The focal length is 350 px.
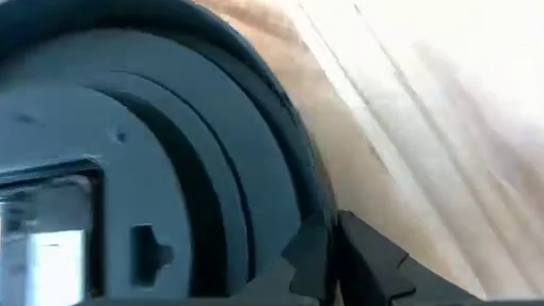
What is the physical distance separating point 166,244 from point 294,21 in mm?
105

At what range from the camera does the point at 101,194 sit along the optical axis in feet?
0.371

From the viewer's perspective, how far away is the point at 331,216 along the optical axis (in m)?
0.097

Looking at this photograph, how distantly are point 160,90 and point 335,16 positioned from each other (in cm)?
7.4

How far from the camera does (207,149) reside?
0.394 feet

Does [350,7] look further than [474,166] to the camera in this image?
Yes

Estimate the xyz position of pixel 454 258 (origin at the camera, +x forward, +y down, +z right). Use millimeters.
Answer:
(103, 33, 58)

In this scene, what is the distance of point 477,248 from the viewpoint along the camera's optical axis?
100 mm

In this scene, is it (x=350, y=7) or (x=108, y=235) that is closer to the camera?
(x=108, y=235)

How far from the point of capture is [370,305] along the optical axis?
67mm

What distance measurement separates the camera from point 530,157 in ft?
0.316

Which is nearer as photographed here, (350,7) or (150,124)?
(150,124)

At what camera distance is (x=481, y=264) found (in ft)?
0.324

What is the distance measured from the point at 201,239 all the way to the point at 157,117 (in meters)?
0.044

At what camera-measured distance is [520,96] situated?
3.95 inches

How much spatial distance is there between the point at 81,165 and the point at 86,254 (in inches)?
1.12

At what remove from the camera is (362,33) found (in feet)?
0.435

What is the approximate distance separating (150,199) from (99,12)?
0.277 ft

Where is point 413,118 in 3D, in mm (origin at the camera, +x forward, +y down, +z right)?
(117, -12, 49)

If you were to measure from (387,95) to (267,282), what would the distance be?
0.086 metres

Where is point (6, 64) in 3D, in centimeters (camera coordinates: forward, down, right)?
(16.0, -3.8, -11.4)
